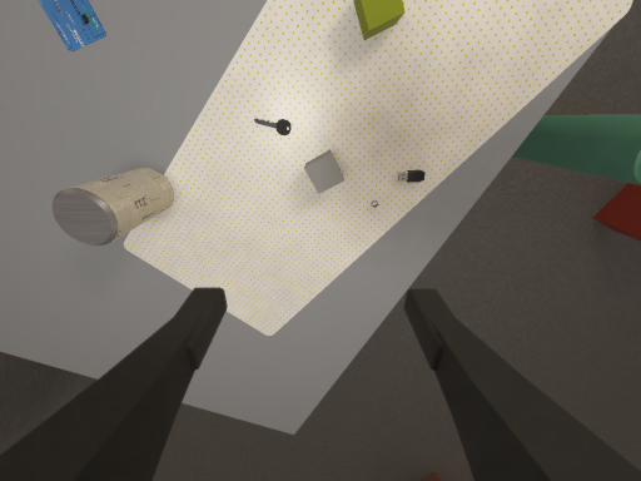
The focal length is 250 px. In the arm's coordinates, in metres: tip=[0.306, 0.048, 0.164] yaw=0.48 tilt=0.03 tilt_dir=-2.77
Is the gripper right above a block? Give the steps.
Block: pixel (324, 172)
Spot straight below the gripper: (322, 168)
Gap right in the image: about 0.002 m
Gap up in the image: about -0.005 m
Image right, in the arm's axes = (cos(yaw), sin(yaw)) = (cos(0.48), sin(0.48)) = (0.887, 0.462)
Image up, in the arm's axes = (-sin(yaw), cos(yaw)) = (-0.462, 0.887)
Move = gap right * image right + gap up * image up = 0.002 * (0.887, 0.462) + (-0.005) * (-0.462, 0.887) = (0.004, -0.004) m
New position = tip + move = (0.306, 0.048) + (0.004, -0.004) = (0.310, 0.044) m
Length of the move = sqrt(0.004^2 + (-0.004)^2) = 0.006 m
Lined up (within 0.02 m)? 0.006 < 0.02, so yes
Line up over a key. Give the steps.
Key: pixel (278, 125)
Spot straight below the gripper: (322, 168)
Gap right in the image: about -0.060 m
Gap up in the image: about 0.047 m
Image right, in the arm's axes = (cos(yaw), sin(yaw)) = (cos(0.48), sin(0.48)) = (0.887, 0.462)
Image up, in the arm's axes = (-sin(yaw), cos(yaw)) = (-0.462, 0.887)
Move = gap right * image right + gap up * image up = -0.060 * (0.887, 0.462) + 0.047 * (-0.462, 0.887) = (-0.075, 0.014) m
New position = tip + move = (0.306, 0.048) + (-0.075, 0.014) = (0.231, 0.062) m
Length of the move = sqrt((-0.075)^2 + 0.014^2) = 0.076 m
Lined up already (within 0.02 m)? 0.076 >= 0.02, so no
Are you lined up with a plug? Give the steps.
Plug: pixel (411, 175)
Spot straight below the gripper: (322, 168)
Gap right in the image: about 0.122 m
Gap up in the image: about -0.014 m
Image right, in the arm's axes = (cos(yaw), sin(yaw)) = (cos(0.48), sin(0.48)) = (0.887, 0.462)
Image up, in the arm's axes = (-sin(yaw), cos(yaw)) = (-0.462, 0.887)
Move = gap right * image right + gap up * image up = 0.122 * (0.887, 0.462) + (-0.014) * (-0.462, 0.887) = (0.115, 0.044) m
New position = tip + move = (0.306, 0.048) + (0.115, 0.044) = (0.421, 0.092) m
Length of the move = sqrt(0.115^2 + 0.044^2) = 0.123 m
Lined up (within 0.02 m)? 0.123 >= 0.02, so no
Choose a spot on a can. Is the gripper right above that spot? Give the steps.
Can: pixel (112, 206)
Spot straight below the gripper: (322, 168)
Gap right in the image: about -0.223 m
Gap up in the image: about -0.029 m
Image right, in the arm's axes = (cos(yaw), sin(yaw)) = (cos(0.48), sin(0.48)) = (0.887, 0.462)
Image up, in the arm's axes = (-sin(yaw), cos(yaw)) = (-0.462, 0.887)
Move = gap right * image right + gap up * image up = -0.223 * (0.887, 0.462) + (-0.029) * (-0.462, 0.887) = (-0.184, -0.129) m
New position = tip + move = (0.306, 0.048) + (-0.184, -0.129) = (0.122, -0.081) m
Length of the move = sqrt((-0.184)^2 + (-0.129)^2) = 0.225 m
Lined up (within 0.02 m)? 0.225 >= 0.02, so no
